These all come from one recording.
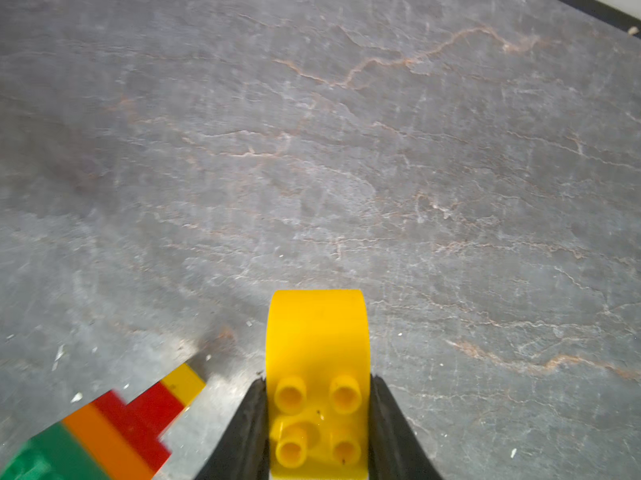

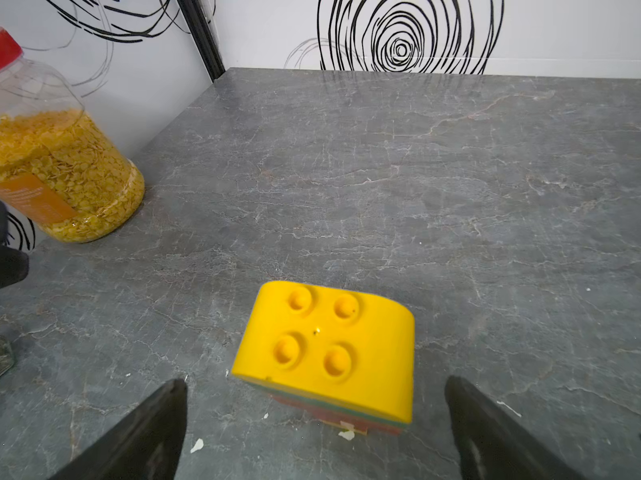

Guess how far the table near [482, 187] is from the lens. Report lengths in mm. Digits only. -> 306
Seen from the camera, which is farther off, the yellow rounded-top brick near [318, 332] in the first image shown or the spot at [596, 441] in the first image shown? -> spot at [596, 441] in the first image shown
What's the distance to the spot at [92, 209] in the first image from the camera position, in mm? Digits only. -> 285
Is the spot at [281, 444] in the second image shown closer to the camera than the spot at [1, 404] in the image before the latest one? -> yes
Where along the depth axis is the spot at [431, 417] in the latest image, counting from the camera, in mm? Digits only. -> 195
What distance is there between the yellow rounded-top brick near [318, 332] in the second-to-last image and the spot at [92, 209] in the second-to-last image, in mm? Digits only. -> 321
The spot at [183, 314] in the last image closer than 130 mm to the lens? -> no
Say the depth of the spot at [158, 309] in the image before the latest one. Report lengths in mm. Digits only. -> 277
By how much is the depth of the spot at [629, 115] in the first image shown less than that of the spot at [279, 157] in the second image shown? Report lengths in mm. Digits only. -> 141
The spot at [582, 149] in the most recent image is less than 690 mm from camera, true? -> yes
